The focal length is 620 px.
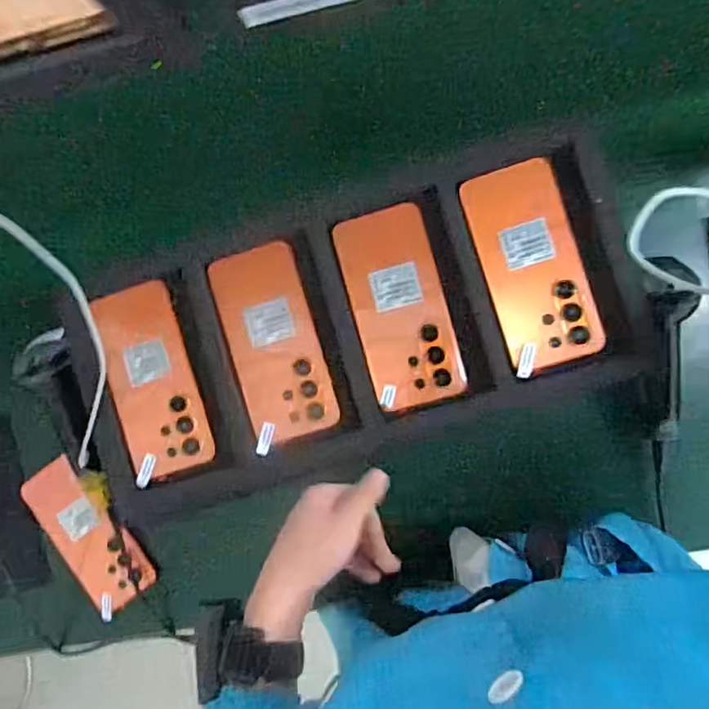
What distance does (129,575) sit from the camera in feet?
2.138

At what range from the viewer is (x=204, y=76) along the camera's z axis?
1.564 ft

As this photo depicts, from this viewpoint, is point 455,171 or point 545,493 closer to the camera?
point 455,171

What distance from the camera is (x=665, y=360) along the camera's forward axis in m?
0.566

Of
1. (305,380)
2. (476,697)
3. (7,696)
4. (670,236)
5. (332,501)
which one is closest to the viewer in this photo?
(476,697)

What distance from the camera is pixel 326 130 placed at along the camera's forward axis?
0.509m

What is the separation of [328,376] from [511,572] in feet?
0.710

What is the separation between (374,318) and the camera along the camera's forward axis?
533 mm

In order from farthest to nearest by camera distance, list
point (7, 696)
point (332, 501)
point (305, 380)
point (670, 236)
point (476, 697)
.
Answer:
point (7, 696), point (670, 236), point (305, 380), point (332, 501), point (476, 697)

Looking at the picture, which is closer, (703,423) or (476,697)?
(476,697)

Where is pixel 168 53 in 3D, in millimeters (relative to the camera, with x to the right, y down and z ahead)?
(-139, -225, 460)

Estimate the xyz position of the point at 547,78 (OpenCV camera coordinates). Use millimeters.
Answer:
(153, -218, 486)

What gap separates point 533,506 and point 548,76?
403 millimetres

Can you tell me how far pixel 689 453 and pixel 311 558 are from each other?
428 mm

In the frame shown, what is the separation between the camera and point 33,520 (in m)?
0.676

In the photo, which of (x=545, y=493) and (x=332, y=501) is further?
(x=545, y=493)

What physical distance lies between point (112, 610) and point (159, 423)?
0.254m

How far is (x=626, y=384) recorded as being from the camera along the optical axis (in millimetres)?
586

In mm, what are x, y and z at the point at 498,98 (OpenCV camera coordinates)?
(115, -205, 492)

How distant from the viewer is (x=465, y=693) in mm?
305

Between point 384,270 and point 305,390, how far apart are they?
0.405ft

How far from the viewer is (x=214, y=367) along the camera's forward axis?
1.794 feet

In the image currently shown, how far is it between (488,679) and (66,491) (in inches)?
20.33
